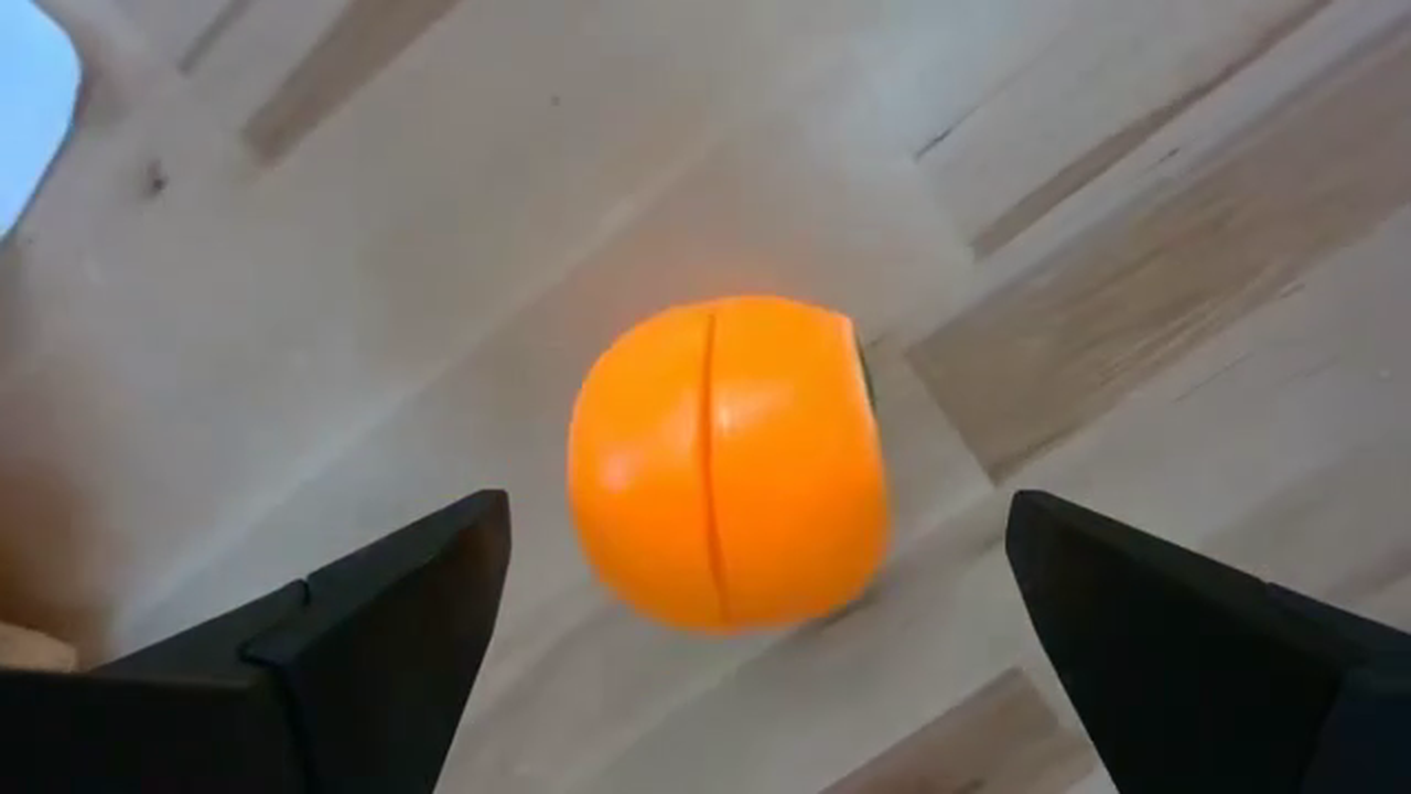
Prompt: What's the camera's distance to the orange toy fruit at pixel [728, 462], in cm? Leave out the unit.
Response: 9.7

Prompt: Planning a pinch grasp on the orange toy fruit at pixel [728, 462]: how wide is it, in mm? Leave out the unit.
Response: 47

